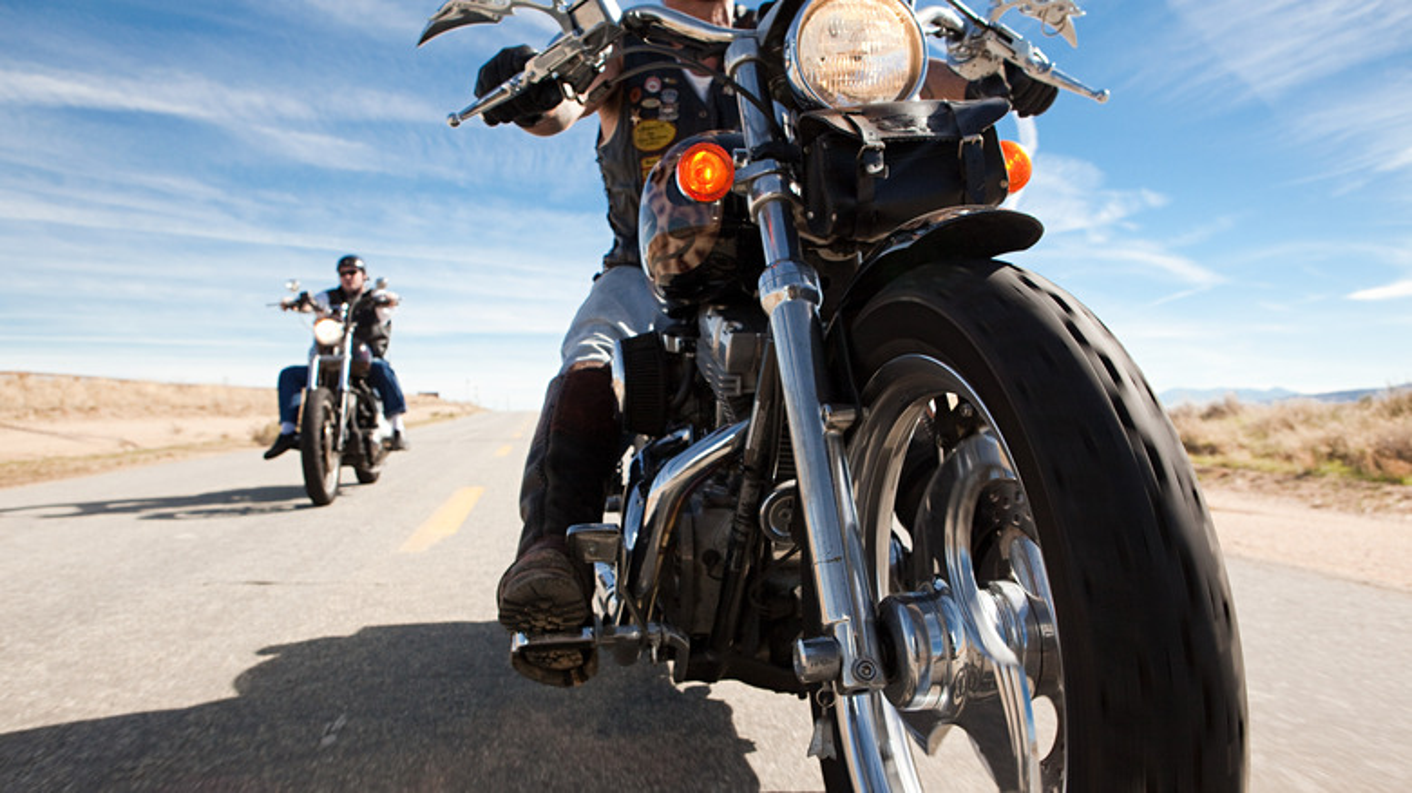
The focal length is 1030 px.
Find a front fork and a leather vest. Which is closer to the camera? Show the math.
Front fork: at (808, 417), depth ≈ 113.5 cm
Leather vest: at (652, 136), depth ≈ 182.1 cm
Depths: 113.5 < 182.1
Closer: front fork
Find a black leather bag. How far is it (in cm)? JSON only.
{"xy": [898, 165], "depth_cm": 120.9}
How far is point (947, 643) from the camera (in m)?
1.06
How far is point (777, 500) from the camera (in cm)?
132.9
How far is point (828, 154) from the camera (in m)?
1.21
